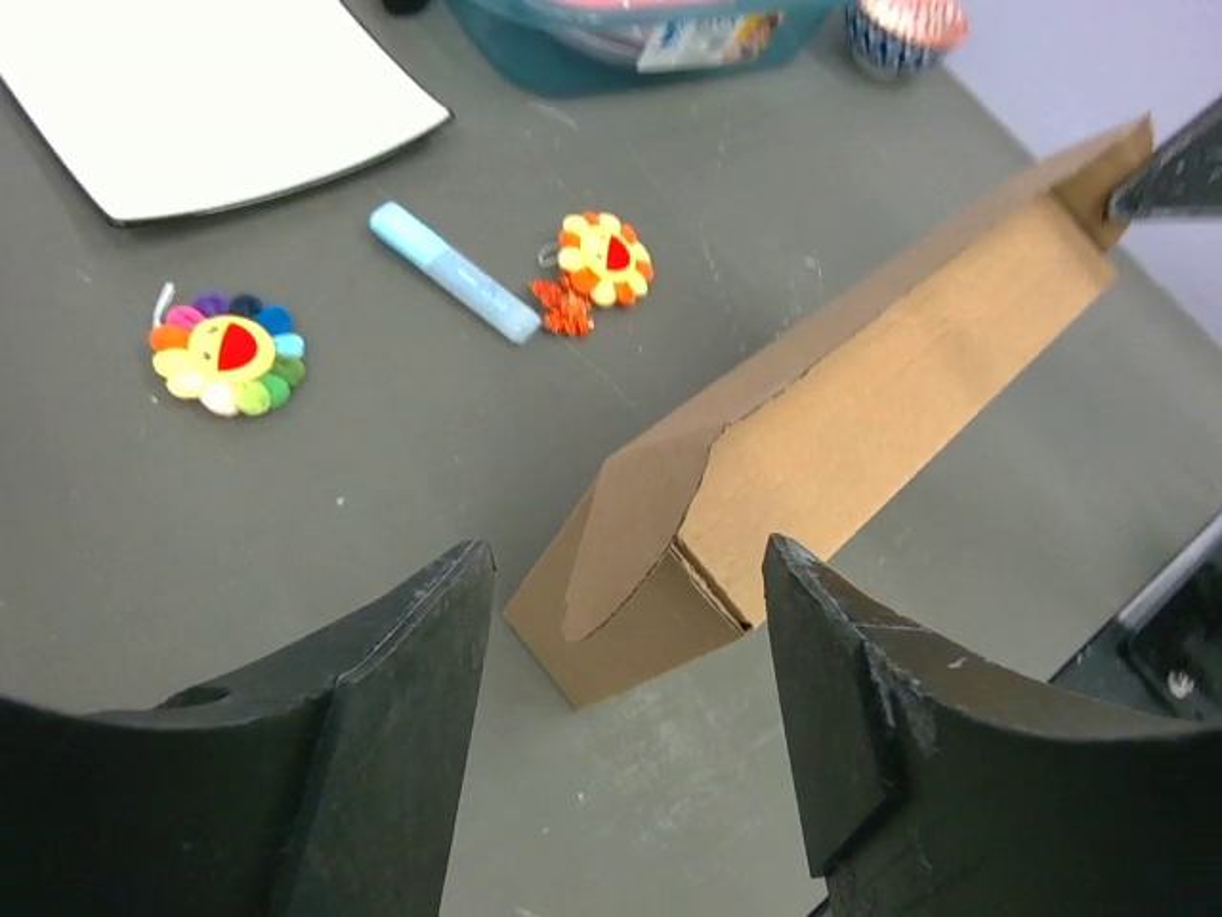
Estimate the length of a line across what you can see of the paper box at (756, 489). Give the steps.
Actual size ≈ 32.2 cm
Endpoints: (531, 650), (1122, 229)
Size in pixels = √((1122 − 531)² + (650 − 229)²) = 726 px
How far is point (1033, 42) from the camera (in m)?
0.704
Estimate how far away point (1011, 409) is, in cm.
53.6
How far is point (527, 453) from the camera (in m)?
0.414
